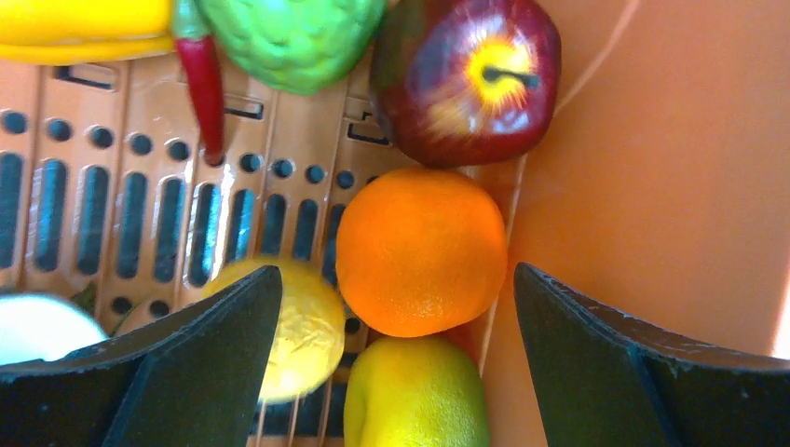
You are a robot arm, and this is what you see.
Which direction of camera yaw, left or right, would take the yellow pepper @ (56, 32) farther from the middle of the image? right
Looking at a transparency of this image from the side where it reads correctly, is the yellow pepper @ (56, 32) to the right or left? left
